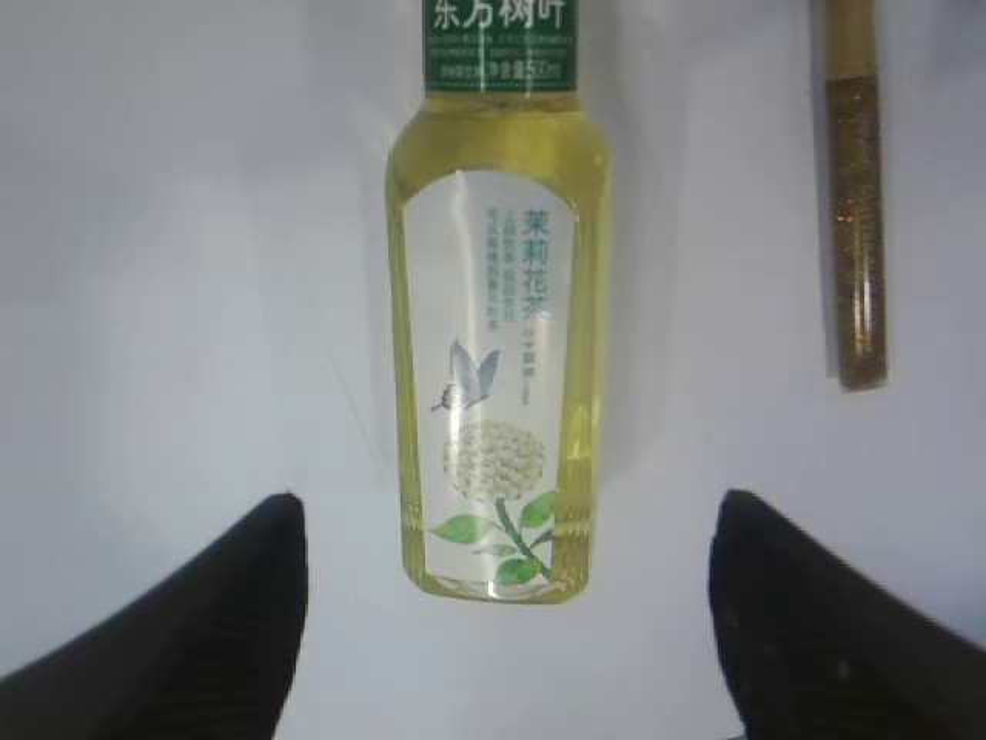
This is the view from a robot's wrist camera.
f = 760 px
alignment move for the bottle seen at (498, 170)? In meters, please.
Left: 0.002m; up: 0.046m

If I'm looking through this camera, how far away is the bottle seen at (498, 170)? In meters, please.
Approximately 0.184m

